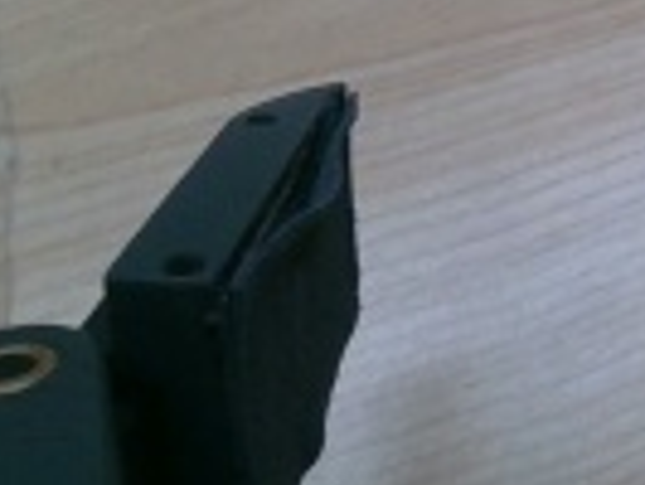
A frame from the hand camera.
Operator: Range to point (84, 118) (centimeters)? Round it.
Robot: About 17 cm.
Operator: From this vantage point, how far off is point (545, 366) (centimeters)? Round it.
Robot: About 14 cm.
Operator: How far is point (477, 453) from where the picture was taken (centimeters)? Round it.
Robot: About 14 cm.
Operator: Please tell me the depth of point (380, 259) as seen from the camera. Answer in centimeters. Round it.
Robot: About 15 cm.
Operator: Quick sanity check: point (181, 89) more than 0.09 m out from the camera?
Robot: Yes.
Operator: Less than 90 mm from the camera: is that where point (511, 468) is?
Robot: No.
